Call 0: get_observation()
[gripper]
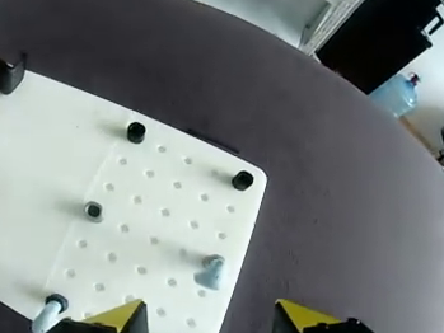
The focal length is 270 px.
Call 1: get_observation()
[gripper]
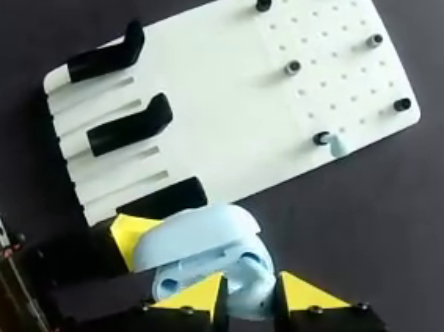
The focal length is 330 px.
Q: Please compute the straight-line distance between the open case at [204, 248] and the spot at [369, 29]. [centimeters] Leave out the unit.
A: 24.6
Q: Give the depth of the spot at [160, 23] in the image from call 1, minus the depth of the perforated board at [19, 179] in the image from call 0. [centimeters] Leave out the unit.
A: 11.1
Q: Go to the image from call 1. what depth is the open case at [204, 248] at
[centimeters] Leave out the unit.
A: 11.0
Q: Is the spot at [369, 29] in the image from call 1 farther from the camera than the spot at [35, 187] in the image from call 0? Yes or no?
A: Yes.
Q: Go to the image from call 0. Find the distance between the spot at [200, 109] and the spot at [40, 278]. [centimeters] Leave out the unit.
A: 17.1
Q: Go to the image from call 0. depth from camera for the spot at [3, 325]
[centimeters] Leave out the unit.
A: 10.6
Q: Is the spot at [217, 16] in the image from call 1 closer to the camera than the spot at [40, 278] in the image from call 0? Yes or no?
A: No.
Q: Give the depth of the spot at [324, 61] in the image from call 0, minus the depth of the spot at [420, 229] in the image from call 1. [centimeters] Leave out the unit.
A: 115.7
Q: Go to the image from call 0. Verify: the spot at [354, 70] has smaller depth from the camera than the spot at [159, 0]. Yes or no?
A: No.
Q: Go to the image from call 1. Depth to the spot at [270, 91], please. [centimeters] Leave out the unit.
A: 25.3
